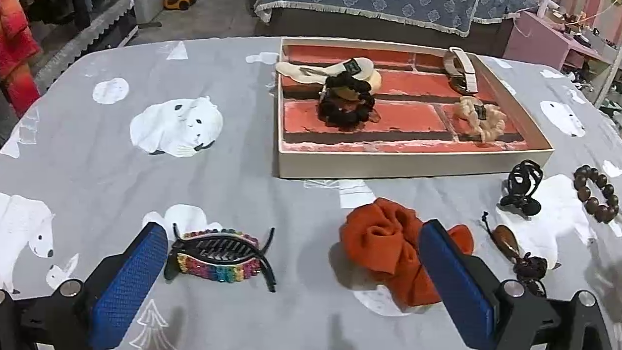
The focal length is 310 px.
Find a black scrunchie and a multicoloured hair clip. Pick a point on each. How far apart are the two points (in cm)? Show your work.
Black scrunchie: at (330, 112), depth ≈ 33.1 cm
Multicoloured hair clip: at (220, 256), depth ≈ 20.1 cm
Difference in the image plane ≈ 14.5 cm
Depth difference = 33.1 − 20.1 = 13.0 cm
Distance = √(difference in the image plane² + depth difference²) = √(14.5² + 13.0²) = 19.5 cm
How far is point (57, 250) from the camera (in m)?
0.198
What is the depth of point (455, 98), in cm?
38.7
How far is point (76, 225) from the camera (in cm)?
22.0
